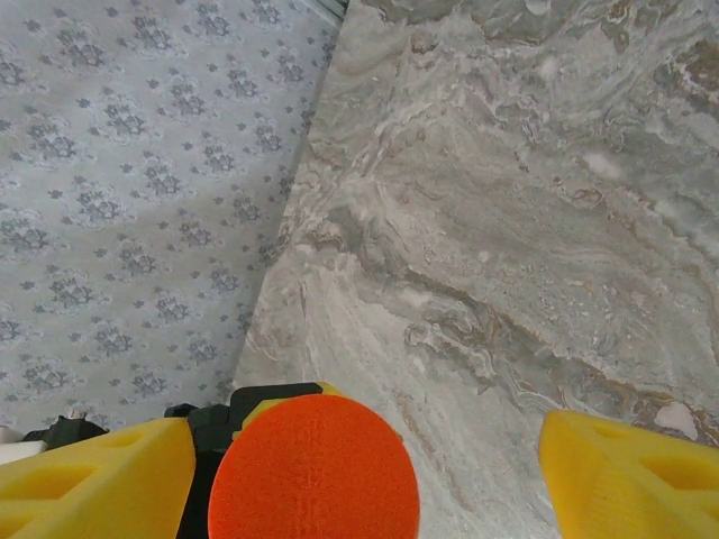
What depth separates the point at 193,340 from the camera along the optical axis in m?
0.677

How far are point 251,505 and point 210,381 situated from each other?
66.3cm

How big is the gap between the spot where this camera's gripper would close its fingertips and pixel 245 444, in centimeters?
3.0

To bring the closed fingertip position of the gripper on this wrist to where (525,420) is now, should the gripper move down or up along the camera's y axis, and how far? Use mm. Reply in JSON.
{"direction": "down", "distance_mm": 77}

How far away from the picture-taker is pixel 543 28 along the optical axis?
391 millimetres

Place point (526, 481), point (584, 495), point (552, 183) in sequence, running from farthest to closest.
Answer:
point (552, 183) → point (526, 481) → point (584, 495)

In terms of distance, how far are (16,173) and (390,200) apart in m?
0.435

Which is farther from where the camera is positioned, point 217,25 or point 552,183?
point 217,25

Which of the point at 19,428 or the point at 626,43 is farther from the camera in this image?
the point at 19,428

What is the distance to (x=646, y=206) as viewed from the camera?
0.974 feet

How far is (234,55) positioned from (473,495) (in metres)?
0.629

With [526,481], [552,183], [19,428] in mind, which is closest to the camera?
[526,481]

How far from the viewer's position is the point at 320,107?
2.131ft

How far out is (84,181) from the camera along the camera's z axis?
547mm

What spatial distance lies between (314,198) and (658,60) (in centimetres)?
40.9

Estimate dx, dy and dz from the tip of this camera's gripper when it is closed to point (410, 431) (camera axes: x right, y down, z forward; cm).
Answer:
(4.4, 11.2, 30.6)

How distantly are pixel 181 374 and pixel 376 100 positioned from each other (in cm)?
49.4

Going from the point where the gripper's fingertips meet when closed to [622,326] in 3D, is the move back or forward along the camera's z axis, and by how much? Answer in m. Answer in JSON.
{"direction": "forward", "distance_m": 0.198}

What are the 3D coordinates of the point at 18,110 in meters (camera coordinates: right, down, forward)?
(-0.391, -0.182, 0.495)

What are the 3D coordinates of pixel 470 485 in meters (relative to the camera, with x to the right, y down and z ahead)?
(0.086, 0.171, 0.345)

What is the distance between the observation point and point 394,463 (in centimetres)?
10.5

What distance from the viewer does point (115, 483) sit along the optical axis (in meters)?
0.067

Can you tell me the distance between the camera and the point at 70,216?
545mm

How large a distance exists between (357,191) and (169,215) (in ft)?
0.918

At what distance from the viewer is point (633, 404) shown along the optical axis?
27.7cm

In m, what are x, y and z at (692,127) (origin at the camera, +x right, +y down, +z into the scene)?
(0.219, -0.094, 0.287)

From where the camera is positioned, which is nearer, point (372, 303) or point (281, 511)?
point (281, 511)
